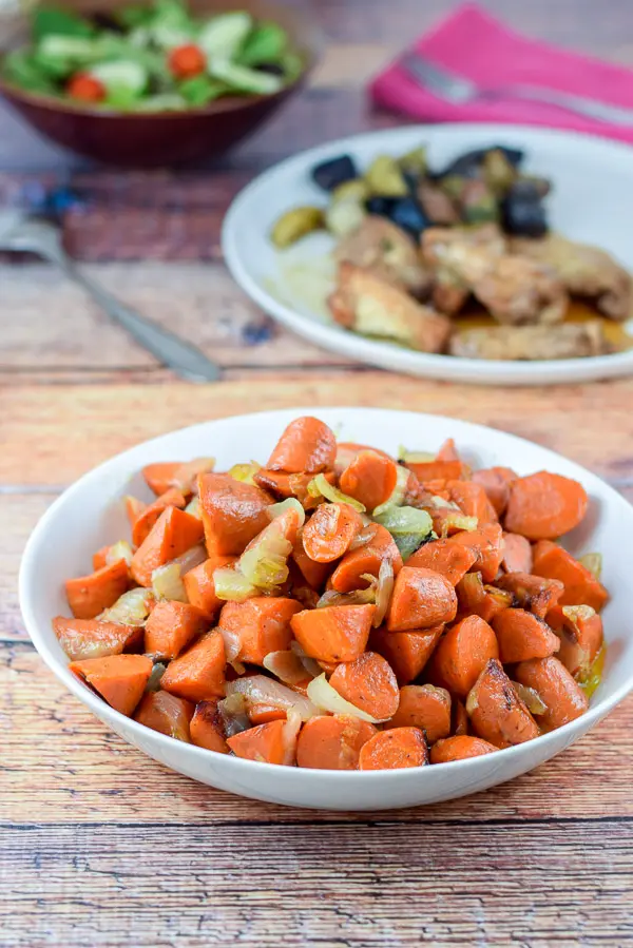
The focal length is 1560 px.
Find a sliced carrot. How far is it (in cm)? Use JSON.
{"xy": [499, 709], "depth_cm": 56.5}
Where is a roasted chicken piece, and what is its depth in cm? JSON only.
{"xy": [532, 341], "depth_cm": 86.1}
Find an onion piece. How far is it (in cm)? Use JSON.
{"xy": [334, 700], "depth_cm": 56.3}
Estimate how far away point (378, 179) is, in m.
1.010
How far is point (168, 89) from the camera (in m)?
1.031
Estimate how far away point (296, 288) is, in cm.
93.5
